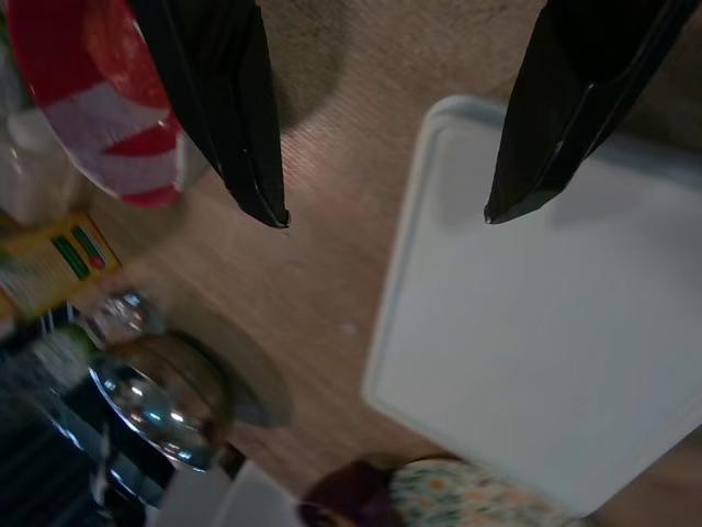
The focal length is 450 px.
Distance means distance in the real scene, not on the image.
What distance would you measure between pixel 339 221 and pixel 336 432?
22.3cm

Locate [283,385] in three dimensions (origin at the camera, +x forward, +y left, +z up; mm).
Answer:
(406, 62, -116)

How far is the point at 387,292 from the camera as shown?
27.1 cm

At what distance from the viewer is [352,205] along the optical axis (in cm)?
25.0

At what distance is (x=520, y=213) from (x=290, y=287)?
24.5cm

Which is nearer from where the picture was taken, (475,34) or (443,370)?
(475,34)

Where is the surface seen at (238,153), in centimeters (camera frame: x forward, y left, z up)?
(7.7, 2.0, 1.8)

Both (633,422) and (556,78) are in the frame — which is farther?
(633,422)

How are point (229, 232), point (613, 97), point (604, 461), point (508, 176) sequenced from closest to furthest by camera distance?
point (613, 97) < point (508, 176) < point (604, 461) < point (229, 232)

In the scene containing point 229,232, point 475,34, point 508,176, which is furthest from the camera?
point 229,232

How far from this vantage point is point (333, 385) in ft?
1.206

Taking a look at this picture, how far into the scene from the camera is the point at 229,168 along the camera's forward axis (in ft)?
0.265

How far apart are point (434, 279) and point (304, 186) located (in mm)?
92

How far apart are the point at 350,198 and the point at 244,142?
0.568ft

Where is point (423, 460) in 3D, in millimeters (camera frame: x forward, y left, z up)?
(346, -57, -157)

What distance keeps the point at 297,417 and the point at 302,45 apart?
1.078 feet

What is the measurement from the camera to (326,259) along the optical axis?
28.9cm

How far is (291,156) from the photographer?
0.250m

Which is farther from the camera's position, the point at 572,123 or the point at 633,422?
the point at 633,422

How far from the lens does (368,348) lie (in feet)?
1.041

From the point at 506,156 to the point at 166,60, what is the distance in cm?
7.1

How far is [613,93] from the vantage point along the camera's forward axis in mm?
66

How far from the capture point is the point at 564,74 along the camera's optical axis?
0.234 feet
